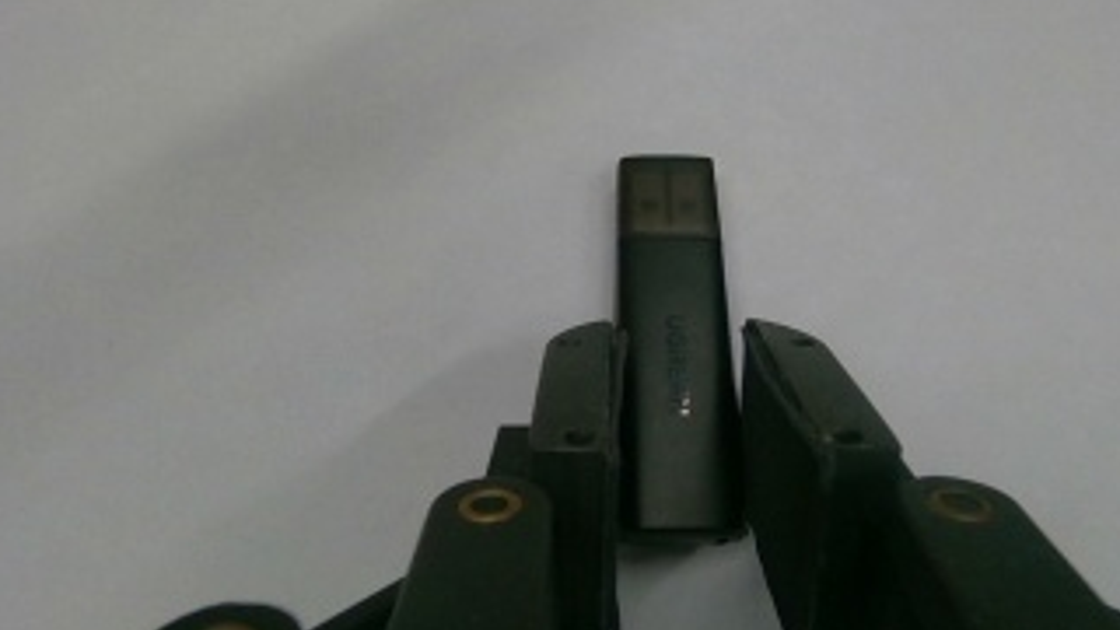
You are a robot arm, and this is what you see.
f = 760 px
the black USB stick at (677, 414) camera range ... 92 mm.
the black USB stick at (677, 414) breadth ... 13 mm.
